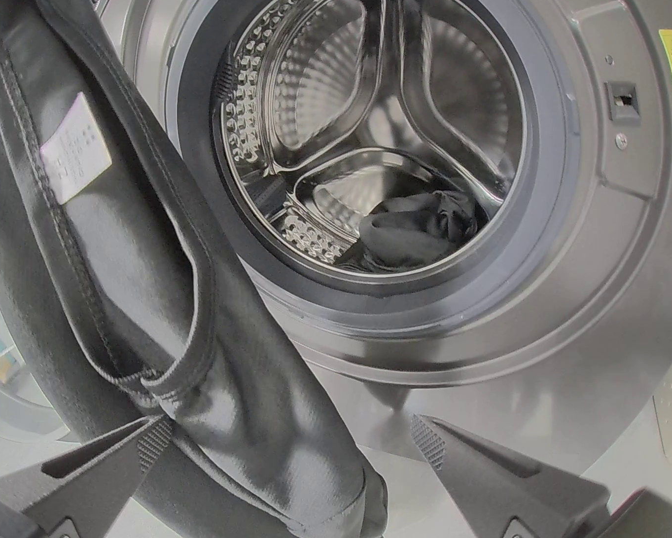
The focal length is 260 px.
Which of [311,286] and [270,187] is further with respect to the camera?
[270,187]

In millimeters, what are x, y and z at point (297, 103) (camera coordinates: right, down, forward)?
(-61, -313, 437)

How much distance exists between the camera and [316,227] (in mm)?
531

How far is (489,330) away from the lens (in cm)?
19.0

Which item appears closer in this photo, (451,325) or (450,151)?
(451,325)

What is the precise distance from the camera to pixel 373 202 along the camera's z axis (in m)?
0.491

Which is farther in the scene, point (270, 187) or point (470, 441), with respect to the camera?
point (270, 187)

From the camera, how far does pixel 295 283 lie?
0.964 ft

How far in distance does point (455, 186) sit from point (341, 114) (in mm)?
222

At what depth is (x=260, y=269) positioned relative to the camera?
0.281 metres

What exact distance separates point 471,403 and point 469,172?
0.341m

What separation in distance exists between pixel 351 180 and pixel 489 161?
0.802ft

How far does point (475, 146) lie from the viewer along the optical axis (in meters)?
0.378

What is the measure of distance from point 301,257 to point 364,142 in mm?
241

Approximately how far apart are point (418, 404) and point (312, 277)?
197 millimetres

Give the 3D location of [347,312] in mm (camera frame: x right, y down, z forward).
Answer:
(12, 44, 259)

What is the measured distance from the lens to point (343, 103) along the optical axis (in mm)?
398

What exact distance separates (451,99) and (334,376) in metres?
0.437

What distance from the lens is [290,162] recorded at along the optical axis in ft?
1.674

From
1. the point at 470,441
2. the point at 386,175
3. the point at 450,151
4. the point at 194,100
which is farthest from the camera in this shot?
the point at 386,175

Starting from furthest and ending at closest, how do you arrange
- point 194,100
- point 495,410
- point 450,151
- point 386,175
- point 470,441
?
point 386,175 > point 450,151 > point 495,410 > point 194,100 > point 470,441

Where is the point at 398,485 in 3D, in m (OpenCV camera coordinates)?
(0.119, 0.349, 0.340)

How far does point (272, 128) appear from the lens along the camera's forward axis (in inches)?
18.63
